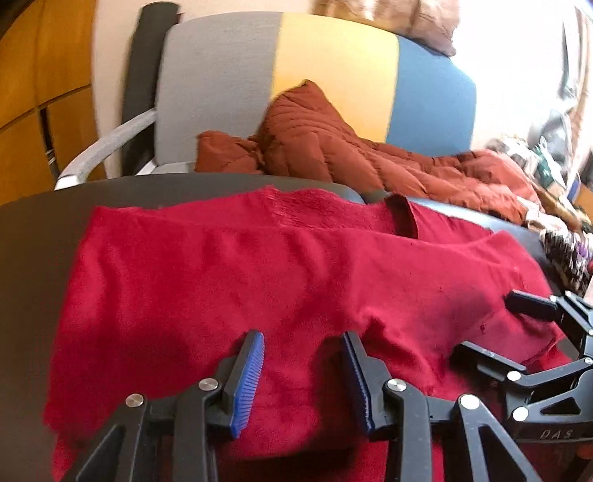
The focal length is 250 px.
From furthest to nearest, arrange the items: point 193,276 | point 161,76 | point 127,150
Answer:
point 127,150 → point 161,76 → point 193,276

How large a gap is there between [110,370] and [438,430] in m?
0.14

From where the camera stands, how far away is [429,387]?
10.0cm

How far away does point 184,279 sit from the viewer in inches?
5.05

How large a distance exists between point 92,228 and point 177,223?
7.0cm

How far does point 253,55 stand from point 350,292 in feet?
2.53

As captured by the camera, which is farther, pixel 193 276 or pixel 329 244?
pixel 329 244

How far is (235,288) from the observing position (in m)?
0.13

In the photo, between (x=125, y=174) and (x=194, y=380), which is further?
(x=125, y=174)

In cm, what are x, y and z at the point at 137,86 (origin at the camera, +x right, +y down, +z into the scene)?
(-56.9, -58.0, 65.0)

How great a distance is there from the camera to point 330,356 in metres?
0.11

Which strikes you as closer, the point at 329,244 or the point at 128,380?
the point at 128,380

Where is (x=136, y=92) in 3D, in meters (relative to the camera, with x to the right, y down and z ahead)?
(-0.576, -0.559, 0.660)

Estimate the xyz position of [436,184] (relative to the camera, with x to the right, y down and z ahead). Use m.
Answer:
(0.281, -0.122, 0.446)

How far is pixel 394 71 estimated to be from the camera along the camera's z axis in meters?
0.64

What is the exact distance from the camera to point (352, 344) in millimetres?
97

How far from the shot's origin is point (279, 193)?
224mm

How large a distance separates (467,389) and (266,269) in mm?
140

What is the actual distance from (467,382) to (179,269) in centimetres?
18.3

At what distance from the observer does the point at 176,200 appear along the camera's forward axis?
9.63 inches

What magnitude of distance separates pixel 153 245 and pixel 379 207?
20.2 centimetres

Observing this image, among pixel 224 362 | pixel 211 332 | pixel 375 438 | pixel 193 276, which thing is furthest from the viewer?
pixel 193 276

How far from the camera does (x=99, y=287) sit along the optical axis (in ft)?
0.37
